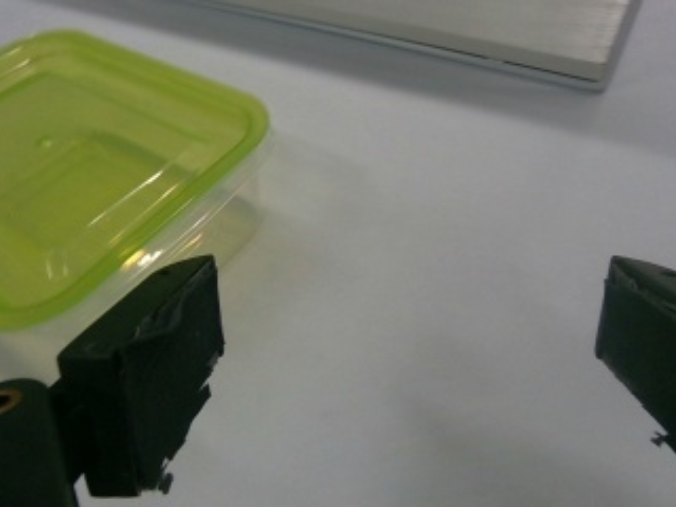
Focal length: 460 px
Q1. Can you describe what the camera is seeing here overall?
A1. Two dark gripper fingers with ragged edges reach in from the left and right over a plain white surface. A clear plastic container with a lime-green lid sits at the upper left, and part of a flat silver object shows along the top. Nothing is held between the fingers.

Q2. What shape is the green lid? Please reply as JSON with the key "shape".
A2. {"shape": "rectangular with rounded corners"}

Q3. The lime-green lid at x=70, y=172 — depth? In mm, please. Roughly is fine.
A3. 235

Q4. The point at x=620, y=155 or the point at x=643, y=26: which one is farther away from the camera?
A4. point at x=643, y=26

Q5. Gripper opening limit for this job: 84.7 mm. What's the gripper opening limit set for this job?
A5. 84.7 mm

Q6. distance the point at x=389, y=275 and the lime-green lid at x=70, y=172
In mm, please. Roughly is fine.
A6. 169

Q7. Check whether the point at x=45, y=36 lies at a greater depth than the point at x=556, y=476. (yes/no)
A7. Yes.

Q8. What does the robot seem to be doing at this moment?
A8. Possibly approaching the container; the task isn't clear

